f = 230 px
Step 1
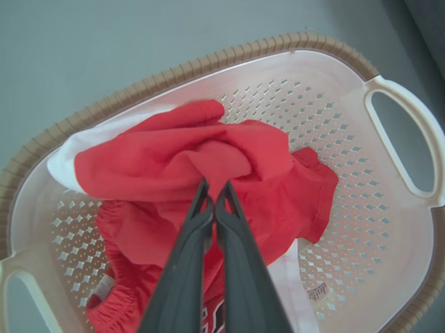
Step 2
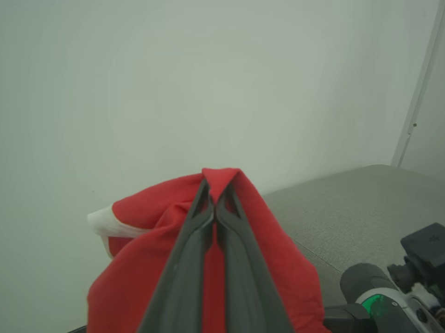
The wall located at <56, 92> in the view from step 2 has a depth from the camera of 384mm.
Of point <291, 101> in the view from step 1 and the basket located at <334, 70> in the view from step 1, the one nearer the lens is the basket located at <334, 70> in the view from step 1.
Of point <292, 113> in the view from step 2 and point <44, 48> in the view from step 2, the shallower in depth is point <44, 48> in the view from step 2.
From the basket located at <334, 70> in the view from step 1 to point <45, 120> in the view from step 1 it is 338mm.
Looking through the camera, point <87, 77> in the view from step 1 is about 298mm away.
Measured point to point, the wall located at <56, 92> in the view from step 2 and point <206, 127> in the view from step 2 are 326mm apart.
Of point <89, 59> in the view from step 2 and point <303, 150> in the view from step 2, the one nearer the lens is point <89, 59> in the view from step 2.
